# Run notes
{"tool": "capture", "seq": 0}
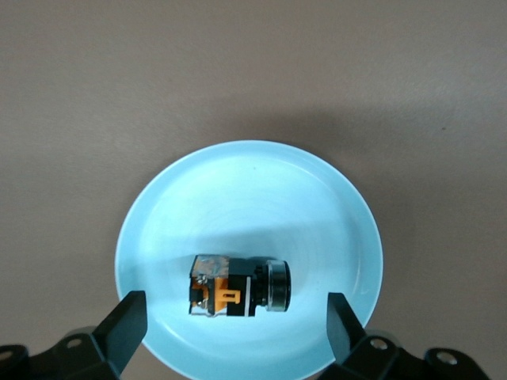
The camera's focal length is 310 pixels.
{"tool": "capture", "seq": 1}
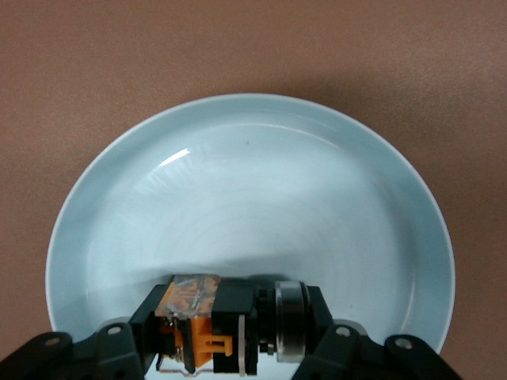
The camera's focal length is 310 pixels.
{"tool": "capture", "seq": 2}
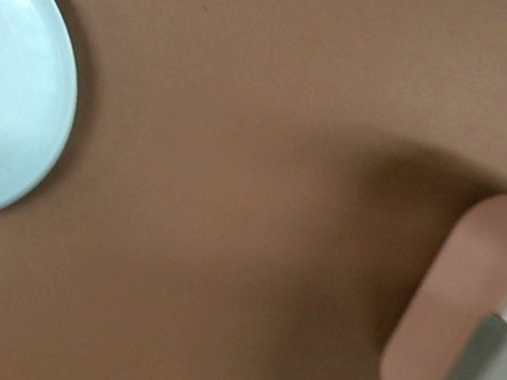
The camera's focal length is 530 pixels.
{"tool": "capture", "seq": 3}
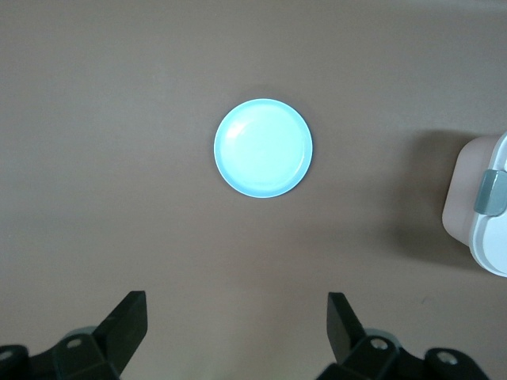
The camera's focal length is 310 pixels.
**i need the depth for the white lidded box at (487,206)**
434 millimeters

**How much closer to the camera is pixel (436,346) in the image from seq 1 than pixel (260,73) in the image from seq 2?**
217 millimeters

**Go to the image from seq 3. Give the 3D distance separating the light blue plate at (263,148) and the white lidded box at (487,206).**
368 millimeters

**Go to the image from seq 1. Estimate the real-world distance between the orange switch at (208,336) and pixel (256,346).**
20 millimeters

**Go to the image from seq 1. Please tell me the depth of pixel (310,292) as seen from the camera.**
147 millimeters

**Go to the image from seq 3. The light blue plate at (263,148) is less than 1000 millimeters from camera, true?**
yes

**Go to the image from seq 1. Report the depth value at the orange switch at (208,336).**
120 millimeters

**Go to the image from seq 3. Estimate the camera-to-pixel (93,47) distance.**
588 millimeters

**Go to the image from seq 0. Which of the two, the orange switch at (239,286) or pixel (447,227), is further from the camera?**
pixel (447,227)

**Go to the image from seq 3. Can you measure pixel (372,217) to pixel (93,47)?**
634 millimeters

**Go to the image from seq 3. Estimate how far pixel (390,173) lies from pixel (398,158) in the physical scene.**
32 millimeters

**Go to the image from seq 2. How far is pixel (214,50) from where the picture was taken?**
355 millimeters

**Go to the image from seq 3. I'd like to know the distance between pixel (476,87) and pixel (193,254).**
626 millimeters

